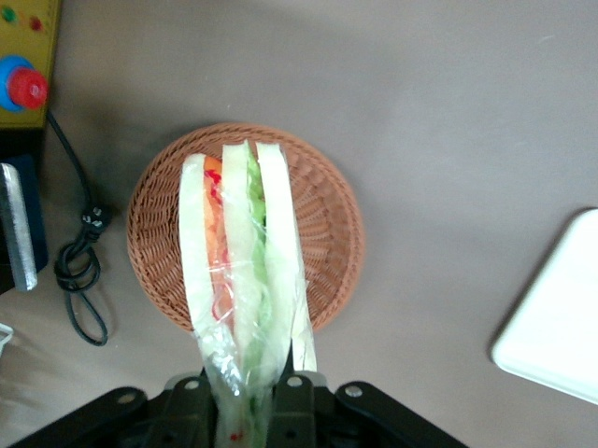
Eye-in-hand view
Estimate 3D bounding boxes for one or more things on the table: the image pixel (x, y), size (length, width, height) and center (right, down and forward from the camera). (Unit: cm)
- black coiled cable: [95, 217]; [30.5, 8.7, 3.1]; [-29.4, 1.5, 49.1] cm

